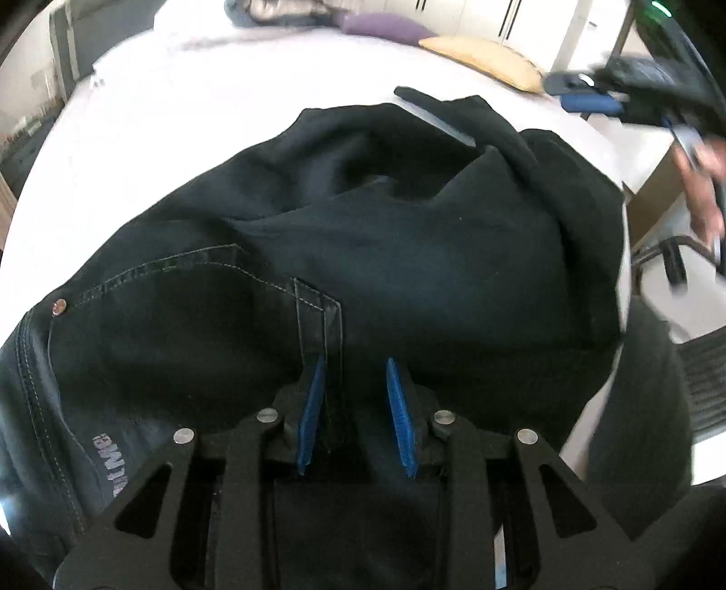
Of the white bed @ <191, 118> and pixel <443, 336>, the one sitting further away is the white bed @ <191, 118>.
The vector from the white bed @ <191, 118> to pixel <192, 304> has a length of 295 millimeters.
The range from the camera to pixel <478, 260> is 144 millimeters.
Relative to the camera, pixel <192, 304> sits at a depth of 119 millimeters.
